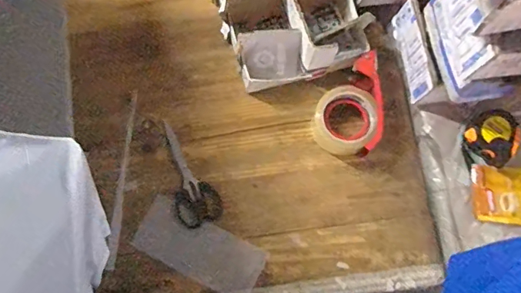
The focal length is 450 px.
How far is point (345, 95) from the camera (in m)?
0.679
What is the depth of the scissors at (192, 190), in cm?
72.0
